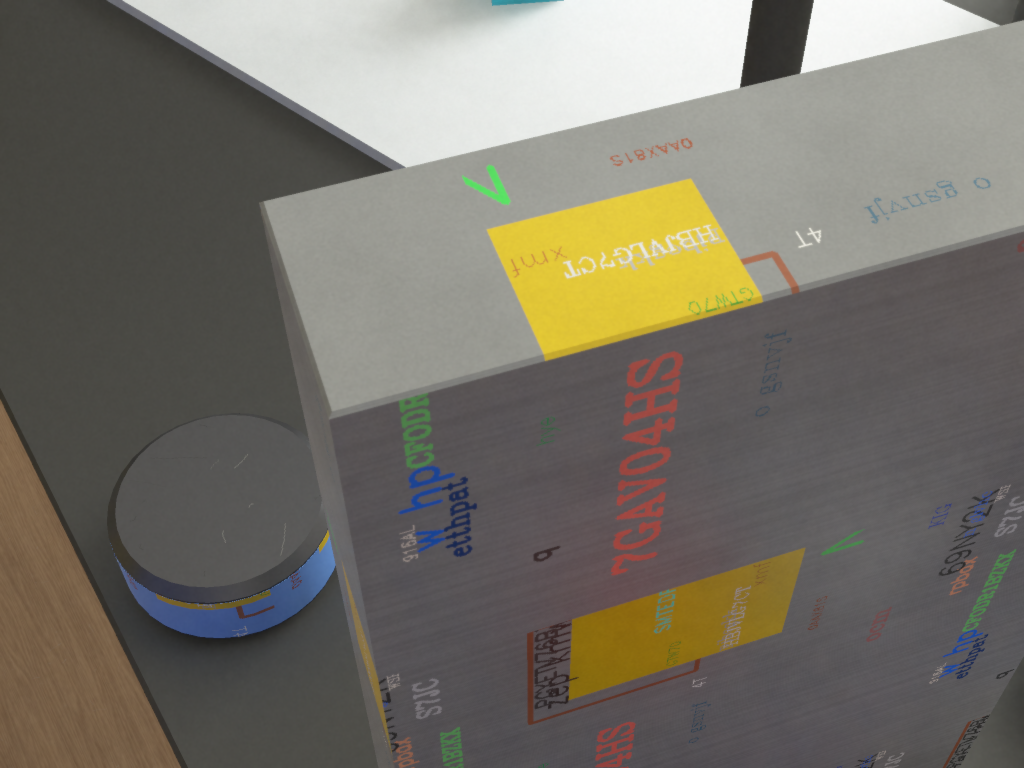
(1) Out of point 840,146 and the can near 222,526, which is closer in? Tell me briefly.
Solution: Between point 840,146 and the can near 222,526, the one more in the foreground is point 840,146.
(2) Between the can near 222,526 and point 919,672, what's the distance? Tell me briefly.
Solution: The distance from the can near 222,526 to point 919,672 is 25.4cm.
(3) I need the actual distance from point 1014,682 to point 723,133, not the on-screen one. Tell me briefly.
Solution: Point 1014,682 and point 723,133 sit about 32.7cm from each other.
